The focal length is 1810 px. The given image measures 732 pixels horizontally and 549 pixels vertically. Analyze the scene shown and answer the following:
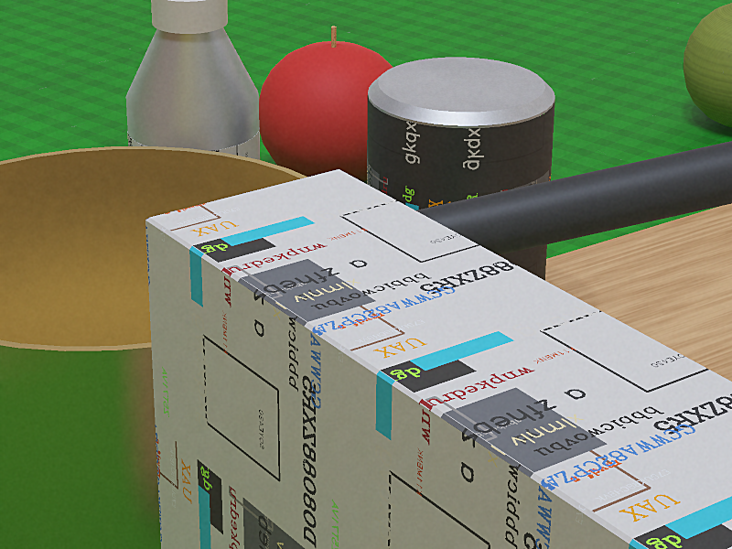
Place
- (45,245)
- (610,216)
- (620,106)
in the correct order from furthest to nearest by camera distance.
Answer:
(620,106), (45,245), (610,216)

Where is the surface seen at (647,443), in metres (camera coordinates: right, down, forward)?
(0.055, 0.033, 0.355)

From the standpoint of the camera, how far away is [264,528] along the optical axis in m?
0.44

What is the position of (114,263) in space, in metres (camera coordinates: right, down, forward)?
(-0.098, -0.004, 0.710)

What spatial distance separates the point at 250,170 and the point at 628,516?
37.3cm

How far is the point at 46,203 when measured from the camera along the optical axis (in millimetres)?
692

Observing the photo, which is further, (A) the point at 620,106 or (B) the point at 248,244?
(A) the point at 620,106

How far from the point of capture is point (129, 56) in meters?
1.09

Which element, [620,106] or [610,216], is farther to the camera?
[620,106]

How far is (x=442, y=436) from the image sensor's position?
367mm

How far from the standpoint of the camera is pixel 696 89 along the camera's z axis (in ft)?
3.18

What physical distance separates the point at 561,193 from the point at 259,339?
230 millimetres

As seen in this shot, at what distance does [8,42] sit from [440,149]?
0.50 m

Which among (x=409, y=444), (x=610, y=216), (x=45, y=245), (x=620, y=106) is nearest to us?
(x=409, y=444)

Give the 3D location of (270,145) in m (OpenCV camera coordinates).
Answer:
(-0.047, -0.063, 0.889)

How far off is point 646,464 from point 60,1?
35.89 inches

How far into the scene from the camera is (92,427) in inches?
21.80

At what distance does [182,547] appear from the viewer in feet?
1.59

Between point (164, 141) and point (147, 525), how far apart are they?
196 millimetres

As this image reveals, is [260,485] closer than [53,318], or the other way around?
[260,485]

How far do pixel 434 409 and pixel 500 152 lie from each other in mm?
334

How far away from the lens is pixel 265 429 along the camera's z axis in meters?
0.43

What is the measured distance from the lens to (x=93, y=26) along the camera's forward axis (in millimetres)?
1146
